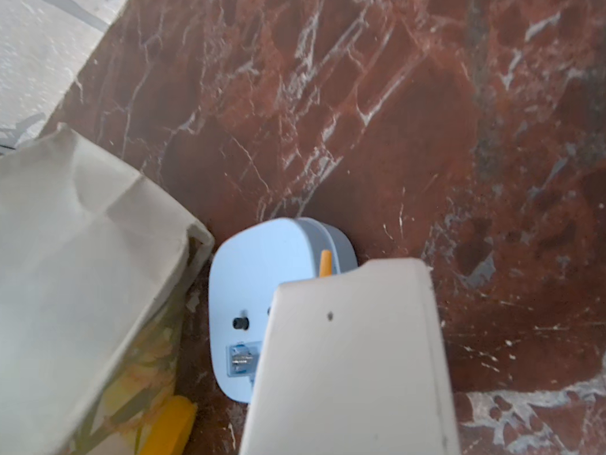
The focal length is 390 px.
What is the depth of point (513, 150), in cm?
17.2
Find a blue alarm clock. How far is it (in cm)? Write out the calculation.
Pixel: (260, 281)
Edge pixels: (211, 354), (317, 220)
Apparent size = sqrt((317 - 211)^2 + (354 - 220)^2) = 171 px
Actual size: about 10.0 cm
Depth = focal length * actual size / apparent size = 390 * 10.0 / 171 = 22.8 cm
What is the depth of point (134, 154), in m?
0.414
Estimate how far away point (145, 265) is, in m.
0.254
